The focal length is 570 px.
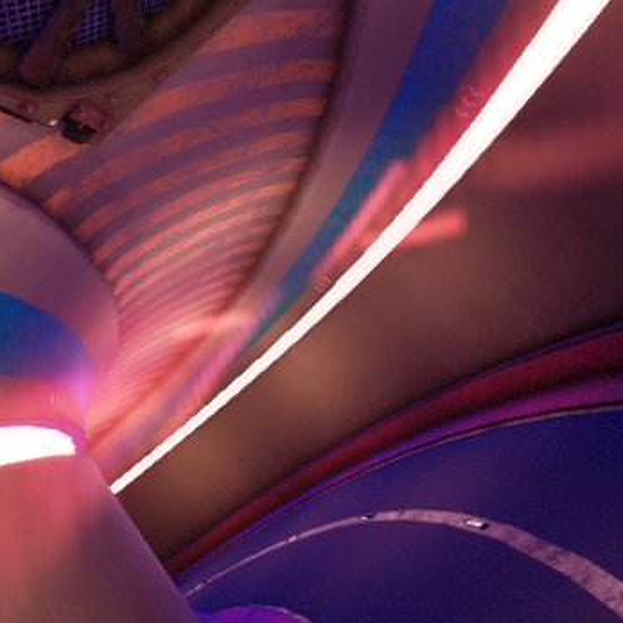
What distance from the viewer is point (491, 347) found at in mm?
23192

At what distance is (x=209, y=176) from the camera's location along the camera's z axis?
16.8m

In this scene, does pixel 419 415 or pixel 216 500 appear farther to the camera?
pixel 216 500

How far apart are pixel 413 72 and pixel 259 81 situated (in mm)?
4280

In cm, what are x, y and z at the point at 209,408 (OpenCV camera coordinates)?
(-726, 675, 4077)

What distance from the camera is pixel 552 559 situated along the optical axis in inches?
452

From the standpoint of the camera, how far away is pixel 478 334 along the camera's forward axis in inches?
919

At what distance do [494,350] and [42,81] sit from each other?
19.5 metres

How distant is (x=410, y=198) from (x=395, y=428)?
1366 centimetres

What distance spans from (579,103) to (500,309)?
374 inches

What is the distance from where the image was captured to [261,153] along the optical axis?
694 inches

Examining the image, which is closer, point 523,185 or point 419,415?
point 523,185

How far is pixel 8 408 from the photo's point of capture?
11.1m

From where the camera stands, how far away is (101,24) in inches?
325

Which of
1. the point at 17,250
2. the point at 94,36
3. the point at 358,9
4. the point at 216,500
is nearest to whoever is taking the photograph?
the point at 94,36

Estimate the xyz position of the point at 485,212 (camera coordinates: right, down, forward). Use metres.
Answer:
(5.74, -3.30, 18.98)

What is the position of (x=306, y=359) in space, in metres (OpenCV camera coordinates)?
(-0.34, 2.75, 33.67)

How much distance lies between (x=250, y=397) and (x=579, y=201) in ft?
87.5

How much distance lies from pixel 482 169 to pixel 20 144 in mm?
13151

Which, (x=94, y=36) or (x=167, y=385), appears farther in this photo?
(x=167, y=385)

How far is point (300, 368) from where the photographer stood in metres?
34.3

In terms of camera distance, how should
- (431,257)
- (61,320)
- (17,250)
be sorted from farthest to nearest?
1. (431,257)
2. (61,320)
3. (17,250)

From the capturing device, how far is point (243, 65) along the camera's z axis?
12.7 m
